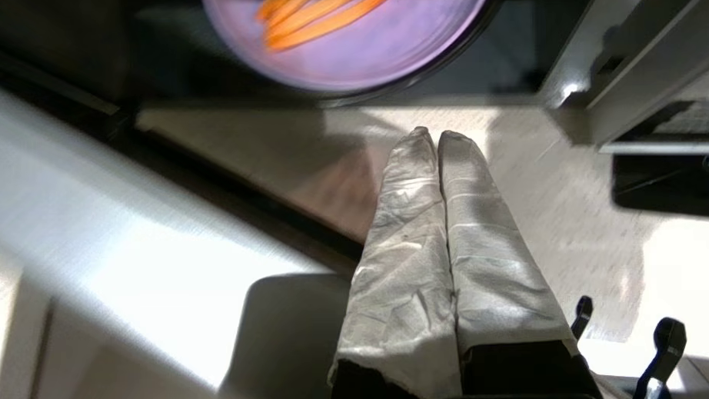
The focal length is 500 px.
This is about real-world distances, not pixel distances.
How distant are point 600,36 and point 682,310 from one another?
9.19 inches

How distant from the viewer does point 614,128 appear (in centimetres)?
31.3

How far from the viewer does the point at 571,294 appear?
36.7 centimetres

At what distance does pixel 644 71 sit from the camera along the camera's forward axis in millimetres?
250

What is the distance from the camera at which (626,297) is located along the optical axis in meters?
0.362

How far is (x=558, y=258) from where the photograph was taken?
0.372 metres

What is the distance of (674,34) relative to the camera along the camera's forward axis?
211mm

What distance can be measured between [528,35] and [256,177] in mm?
233

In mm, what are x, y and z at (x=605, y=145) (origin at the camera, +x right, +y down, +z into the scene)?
(181, -39, 348)

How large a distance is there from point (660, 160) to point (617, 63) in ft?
0.462

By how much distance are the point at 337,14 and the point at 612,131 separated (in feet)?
0.661

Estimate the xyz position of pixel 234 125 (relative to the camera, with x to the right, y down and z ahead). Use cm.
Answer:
(-9.8, -6.1, 41.8)

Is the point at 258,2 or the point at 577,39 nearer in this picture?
the point at 577,39

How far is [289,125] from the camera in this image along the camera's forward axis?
41.2cm

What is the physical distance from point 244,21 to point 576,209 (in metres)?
0.281

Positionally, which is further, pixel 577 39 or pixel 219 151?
pixel 219 151

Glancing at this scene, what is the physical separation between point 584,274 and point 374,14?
245 millimetres

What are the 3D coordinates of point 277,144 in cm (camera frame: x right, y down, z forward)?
(-6.1, -4.4, 41.2)

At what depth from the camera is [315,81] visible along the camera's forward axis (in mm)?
329

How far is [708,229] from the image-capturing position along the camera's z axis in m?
0.359
